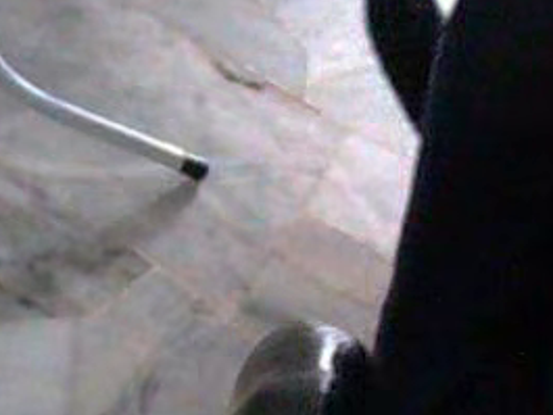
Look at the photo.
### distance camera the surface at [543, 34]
around 0.081 m

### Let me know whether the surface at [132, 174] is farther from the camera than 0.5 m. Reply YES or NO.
YES

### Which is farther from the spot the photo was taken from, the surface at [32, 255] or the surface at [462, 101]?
the surface at [32, 255]

